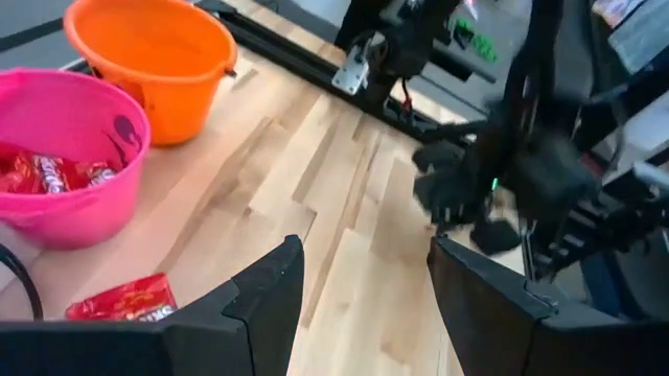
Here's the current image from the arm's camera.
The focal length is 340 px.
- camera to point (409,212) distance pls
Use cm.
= 55.0
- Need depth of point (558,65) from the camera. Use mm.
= 332
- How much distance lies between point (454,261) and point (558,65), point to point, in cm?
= 34.2
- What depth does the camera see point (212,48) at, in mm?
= 437
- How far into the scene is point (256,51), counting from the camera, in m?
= 0.650
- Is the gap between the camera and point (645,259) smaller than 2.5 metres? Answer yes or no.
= Yes
